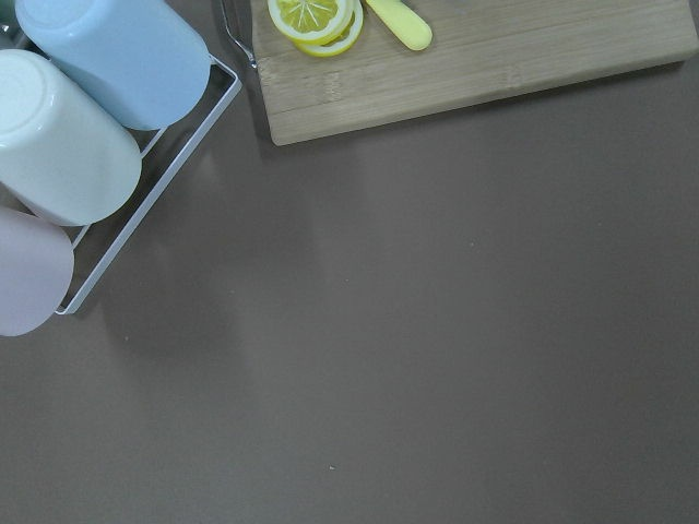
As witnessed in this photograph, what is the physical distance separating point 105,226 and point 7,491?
0.222 metres

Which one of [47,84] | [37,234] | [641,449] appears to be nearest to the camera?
[47,84]

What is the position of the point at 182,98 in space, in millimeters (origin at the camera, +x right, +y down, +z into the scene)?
(-101, -100, 306)

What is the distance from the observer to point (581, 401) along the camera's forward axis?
0.385m

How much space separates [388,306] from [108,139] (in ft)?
0.730

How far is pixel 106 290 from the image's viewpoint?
400 millimetres

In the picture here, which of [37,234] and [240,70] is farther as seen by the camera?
[240,70]

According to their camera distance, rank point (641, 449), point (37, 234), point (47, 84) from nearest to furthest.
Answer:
point (47, 84), point (37, 234), point (641, 449)

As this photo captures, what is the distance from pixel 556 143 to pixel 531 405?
20.3 cm

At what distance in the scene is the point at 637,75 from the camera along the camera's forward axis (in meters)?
0.396

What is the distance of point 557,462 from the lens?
38.4cm

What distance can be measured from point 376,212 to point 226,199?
0.118 metres

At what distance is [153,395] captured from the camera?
1.295ft

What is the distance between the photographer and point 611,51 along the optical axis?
381mm

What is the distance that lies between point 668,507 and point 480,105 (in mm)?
339

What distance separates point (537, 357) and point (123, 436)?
0.326 meters

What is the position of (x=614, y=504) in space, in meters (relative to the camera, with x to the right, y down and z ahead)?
(0.200, 0.182, 0.381)

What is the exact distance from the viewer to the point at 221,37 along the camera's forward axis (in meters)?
0.406

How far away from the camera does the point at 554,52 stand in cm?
38.2

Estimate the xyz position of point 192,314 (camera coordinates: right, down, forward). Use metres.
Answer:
(-0.123, 0.040, 0.397)

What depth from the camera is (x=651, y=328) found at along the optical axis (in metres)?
0.386

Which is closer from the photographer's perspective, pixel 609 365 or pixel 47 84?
pixel 47 84

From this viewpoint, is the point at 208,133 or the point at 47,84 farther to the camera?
the point at 208,133
